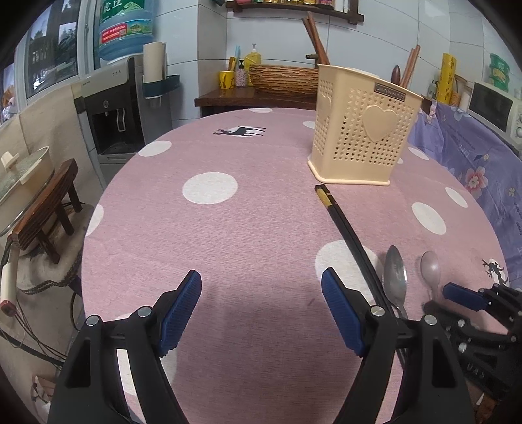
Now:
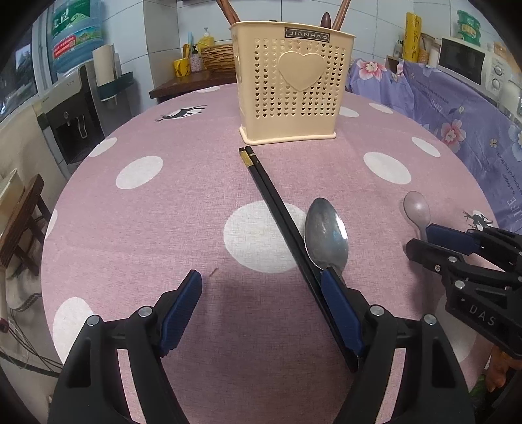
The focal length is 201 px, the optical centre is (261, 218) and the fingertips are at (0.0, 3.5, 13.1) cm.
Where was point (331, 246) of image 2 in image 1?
[399, 286]
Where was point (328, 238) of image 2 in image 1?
[398, 280]
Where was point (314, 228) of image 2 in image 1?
[389, 271]
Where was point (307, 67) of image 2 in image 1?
[384, 121]
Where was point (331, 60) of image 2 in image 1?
[402, 117]
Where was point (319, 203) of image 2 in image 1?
[393, 250]
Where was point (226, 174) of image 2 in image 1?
[307, 209]
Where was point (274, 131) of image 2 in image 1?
[344, 174]
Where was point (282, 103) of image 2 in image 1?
[356, 150]
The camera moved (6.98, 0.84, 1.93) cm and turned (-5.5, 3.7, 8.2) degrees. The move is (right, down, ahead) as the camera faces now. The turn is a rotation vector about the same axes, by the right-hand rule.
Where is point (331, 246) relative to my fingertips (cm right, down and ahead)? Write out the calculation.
In image 1: (399, 286)
Lens distortion: too large to triangulate
Depth: about 13.0 cm
Right of the camera: about 4.8 cm
Down from the camera: about 1.9 cm
Offset = (right, down, depth) - fingertips = (4.8, 1.9, 13.0) - (0.0, 3.5, 13.1) = (4.8, -1.6, -0.1) cm
Between the fingers? maybe
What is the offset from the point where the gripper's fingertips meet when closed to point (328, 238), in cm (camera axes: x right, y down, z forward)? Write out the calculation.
In image 1: (398, 280)
Lens distortion: too large to triangulate
Depth: about 13.2 cm
Right of the camera: about 4.6 cm
Down from the camera: about 1.4 cm
Offset = (right, down, depth) - fingertips = (4.6, 1.4, 13.2) - (0.0, 3.5, 13.1) = (4.6, -2.1, 0.1) cm
Between the fingers? no
